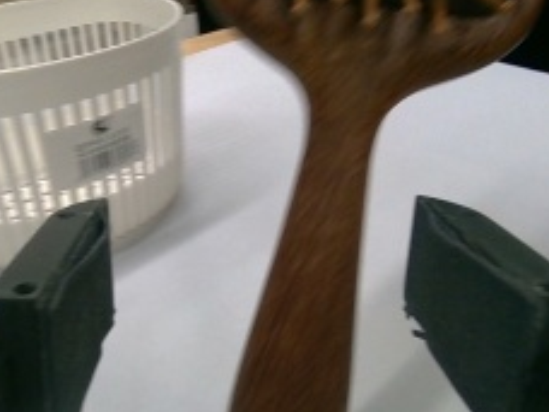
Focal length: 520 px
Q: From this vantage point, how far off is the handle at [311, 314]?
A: It's roughly 0.124 meters from the lens.
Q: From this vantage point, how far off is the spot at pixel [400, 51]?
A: It's roughly 0.126 meters from the lens.
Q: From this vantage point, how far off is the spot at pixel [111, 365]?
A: It's roughly 0.201 meters from the lens.
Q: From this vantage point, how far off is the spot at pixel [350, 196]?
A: It's roughly 0.128 meters from the lens.
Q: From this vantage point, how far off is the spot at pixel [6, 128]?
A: It's roughly 0.198 meters from the lens.
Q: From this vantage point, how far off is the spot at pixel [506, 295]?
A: It's roughly 0.076 meters from the lens.
